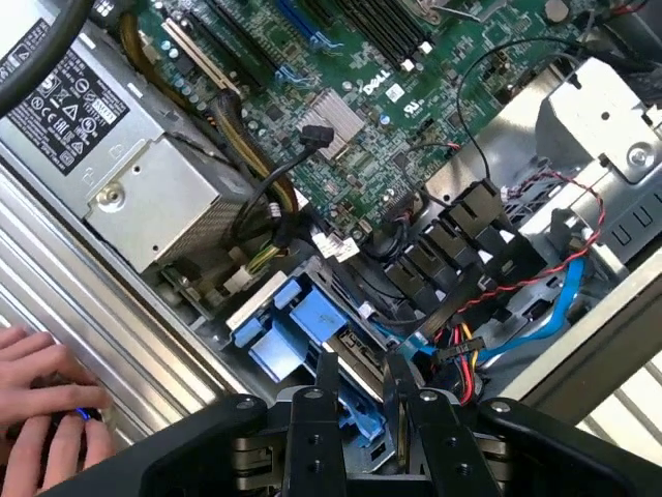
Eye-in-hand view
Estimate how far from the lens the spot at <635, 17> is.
13.2 inches
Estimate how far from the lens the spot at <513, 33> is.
13.9 inches
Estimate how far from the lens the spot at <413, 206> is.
14.3 inches
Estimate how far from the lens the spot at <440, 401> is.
4.2 inches
